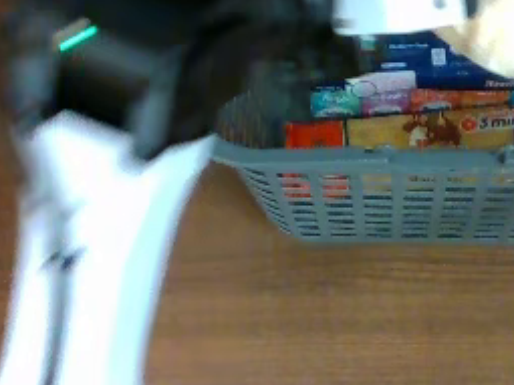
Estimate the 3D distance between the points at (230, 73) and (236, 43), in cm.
1.4
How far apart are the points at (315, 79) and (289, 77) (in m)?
0.018
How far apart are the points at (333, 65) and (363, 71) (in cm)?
1.9
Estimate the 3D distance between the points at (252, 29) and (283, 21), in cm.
5.9
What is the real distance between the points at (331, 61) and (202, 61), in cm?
17.0
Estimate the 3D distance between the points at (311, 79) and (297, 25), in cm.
6.6
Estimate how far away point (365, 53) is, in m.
0.519
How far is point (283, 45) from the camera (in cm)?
47.7
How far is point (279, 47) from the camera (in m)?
0.476
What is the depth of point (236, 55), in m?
0.397
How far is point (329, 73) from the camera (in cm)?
53.1
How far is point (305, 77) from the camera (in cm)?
53.9
